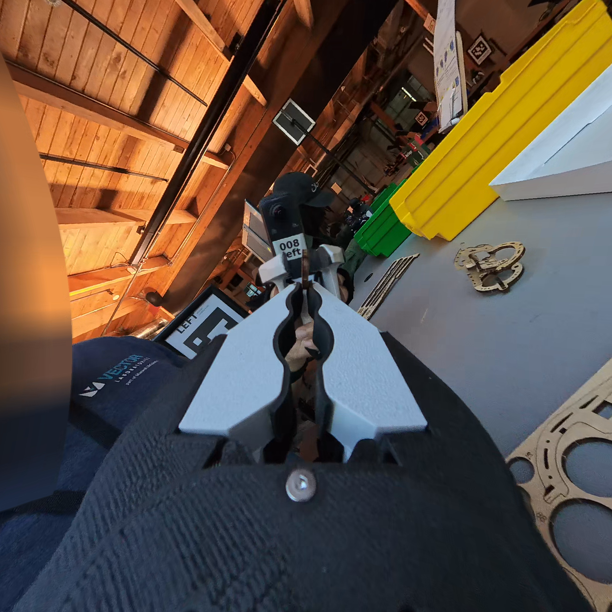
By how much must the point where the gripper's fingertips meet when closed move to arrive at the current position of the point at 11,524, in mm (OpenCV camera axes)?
(-196, 160, 19)

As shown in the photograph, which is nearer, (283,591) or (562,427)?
(283,591)

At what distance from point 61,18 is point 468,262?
11.025ft

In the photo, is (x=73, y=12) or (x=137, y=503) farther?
(x=73, y=12)

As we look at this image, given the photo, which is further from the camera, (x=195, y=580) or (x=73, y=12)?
(x=73, y=12)

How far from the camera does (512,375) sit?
171 mm

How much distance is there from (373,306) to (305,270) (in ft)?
1.227

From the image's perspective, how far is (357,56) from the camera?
4.089 metres

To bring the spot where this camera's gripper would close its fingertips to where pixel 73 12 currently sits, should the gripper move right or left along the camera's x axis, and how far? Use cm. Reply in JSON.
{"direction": "left", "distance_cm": 177.8}

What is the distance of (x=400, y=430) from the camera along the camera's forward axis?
6.4 cm

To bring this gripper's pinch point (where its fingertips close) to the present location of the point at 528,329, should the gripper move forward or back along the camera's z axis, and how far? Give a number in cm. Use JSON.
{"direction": "forward", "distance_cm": 3.2}

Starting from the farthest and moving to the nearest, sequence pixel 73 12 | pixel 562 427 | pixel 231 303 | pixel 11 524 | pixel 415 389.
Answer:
pixel 73 12, pixel 231 303, pixel 11 524, pixel 562 427, pixel 415 389

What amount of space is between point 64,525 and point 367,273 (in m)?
0.769

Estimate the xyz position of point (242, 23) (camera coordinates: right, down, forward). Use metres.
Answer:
(-0.795, -3.537, 3.211)

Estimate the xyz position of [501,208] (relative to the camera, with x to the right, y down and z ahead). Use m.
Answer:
(0.266, -0.133, 0.349)

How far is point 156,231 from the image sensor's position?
4104mm

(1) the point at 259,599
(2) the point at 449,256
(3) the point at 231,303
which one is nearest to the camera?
(1) the point at 259,599

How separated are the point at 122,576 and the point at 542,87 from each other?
0.532m

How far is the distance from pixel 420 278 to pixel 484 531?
40.3cm

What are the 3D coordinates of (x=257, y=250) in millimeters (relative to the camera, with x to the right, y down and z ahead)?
(-163, -187, 866)

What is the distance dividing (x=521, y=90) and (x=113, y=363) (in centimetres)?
61.8

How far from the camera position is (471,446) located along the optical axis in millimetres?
60

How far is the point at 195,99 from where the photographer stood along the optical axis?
3.497 meters

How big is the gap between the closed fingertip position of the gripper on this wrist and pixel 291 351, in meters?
0.172

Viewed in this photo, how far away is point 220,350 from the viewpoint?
88mm

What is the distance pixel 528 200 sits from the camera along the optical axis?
0.305 metres

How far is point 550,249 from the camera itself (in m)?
0.221
